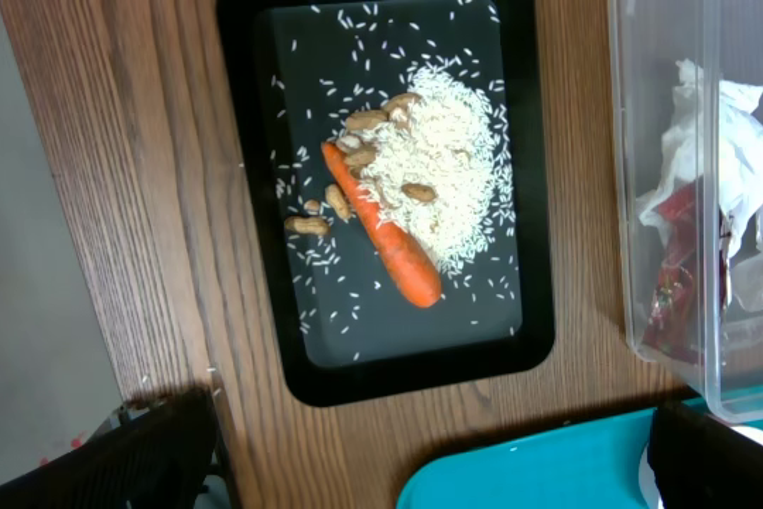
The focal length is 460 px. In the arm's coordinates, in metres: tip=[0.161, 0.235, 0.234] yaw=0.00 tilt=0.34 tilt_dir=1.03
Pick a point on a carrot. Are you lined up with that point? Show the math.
Carrot: pixel (383, 242)
Going straight down, the gripper lands at: (372, 249)
Error right in the picture ≈ 0.007 m
Error up in the picture ≈ 0.008 m
Picture right, in the arm's axes = (cos(yaw), sin(yaw)) = (cos(0.00), sin(0.00)) = (1.000, 0.000)
Picture up, in the arm's axes = (-sin(yaw), cos(yaw)) = (0.000, 1.000)
Move = error right · picture right + error up · picture up = 0.007 · (1.000, 0.000) + 0.008 · (0.000, 1.000) = (0.007, 0.008) m
New position = tip + move = (0.161, 0.235) + (0.007, 0.008) = (0.168, 0.243) m
Length of the move = √(0.007² + 0.008²) = 0.011 m
Lined up (within 0.02 m)? 0.011 < 0.02, so yes
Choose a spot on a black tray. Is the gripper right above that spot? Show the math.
Black tray: pixel (530, 283)
Going straight down, the gripper lands at: (372, 249)
Error right in the picture ≈ 0.120 m
Error up in the picture ≈ -0.028 m
Picture right, in the arm's axes = (cos(yaw), sin(yaw)) = (cos(0.00), sin(0.00)) = (1.000, 0.000)
Picture up, in the arm's axes = (-sin(yaw), cos(yaw)) = (0.000, 1.000)
Move = error right · picture right + error up · picture up = 0.120 · (1.000, 0.000) + (-0.028) · (0.000, 1.000) = (0.120, -0.028) m
New position = tip + move = (0.161, 0.235) + (0.120, -0.028) = (0.281, 0.207) m
Length of the move = √(0.120² + (-0.028)²) = 0.123 m
Lined up (within 0.02 m)? 0.123 ≥ 0.02, so no
